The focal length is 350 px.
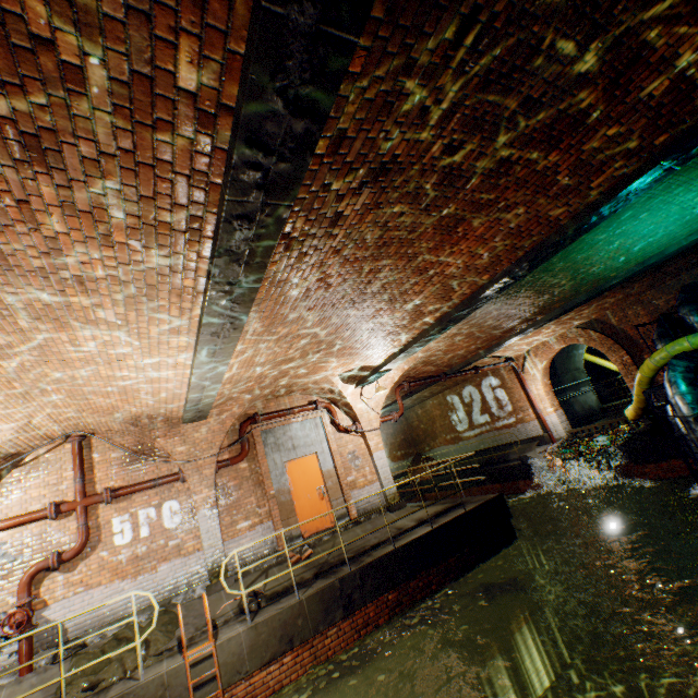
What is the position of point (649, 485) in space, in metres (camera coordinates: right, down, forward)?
(9.62, 4.38, 11.17)

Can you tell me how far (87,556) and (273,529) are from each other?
4.10 m

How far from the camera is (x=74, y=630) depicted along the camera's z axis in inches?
280

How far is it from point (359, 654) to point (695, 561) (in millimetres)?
10647

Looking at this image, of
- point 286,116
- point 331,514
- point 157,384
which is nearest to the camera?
point 286,116

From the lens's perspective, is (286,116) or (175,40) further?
(286,116)

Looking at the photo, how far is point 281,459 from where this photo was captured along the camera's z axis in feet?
33.5

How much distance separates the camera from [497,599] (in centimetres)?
897

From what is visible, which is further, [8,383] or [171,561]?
[171,561]

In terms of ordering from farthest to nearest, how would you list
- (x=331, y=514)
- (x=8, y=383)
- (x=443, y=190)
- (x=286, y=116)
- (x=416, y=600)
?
1. (x=331, y=514)
2. (x=416, y=600)
3. (x=8, y=383)
4. (x=443, y=190)
5. (x=286, y=116)

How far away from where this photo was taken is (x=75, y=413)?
23.1 ft

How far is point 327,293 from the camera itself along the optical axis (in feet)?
18.5

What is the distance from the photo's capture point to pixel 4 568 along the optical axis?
278 inches

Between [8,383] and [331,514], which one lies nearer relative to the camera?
[8,383]

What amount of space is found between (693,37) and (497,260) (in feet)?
10.3

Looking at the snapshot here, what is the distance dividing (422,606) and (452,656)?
1.18 m

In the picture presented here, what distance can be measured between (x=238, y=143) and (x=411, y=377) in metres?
13.1

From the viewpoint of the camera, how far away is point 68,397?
6.23 m

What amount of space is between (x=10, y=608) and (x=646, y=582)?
56.4 feet

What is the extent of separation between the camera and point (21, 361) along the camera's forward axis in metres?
4.75

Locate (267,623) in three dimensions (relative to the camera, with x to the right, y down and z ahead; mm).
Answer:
(-1550, 5231, 6656)

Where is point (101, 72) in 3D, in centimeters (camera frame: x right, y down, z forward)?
(-143, -160, 201)

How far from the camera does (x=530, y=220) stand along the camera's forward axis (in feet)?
17.0
